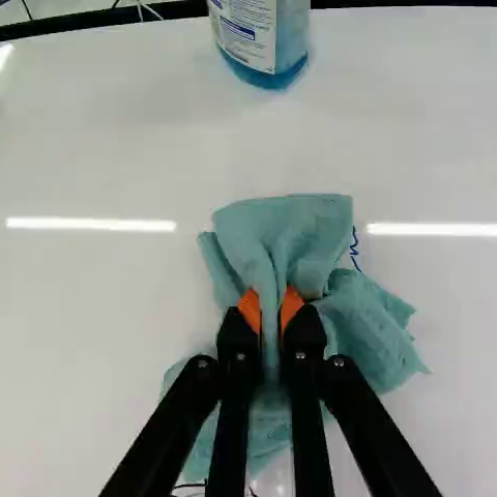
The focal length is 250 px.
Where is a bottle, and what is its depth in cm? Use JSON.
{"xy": [262, 35], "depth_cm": 22.1}
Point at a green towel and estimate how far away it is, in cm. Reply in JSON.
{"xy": [269, 243], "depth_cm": 15.9}
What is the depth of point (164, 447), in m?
0.088
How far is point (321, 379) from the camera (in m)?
0.116
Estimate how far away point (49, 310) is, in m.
0.221
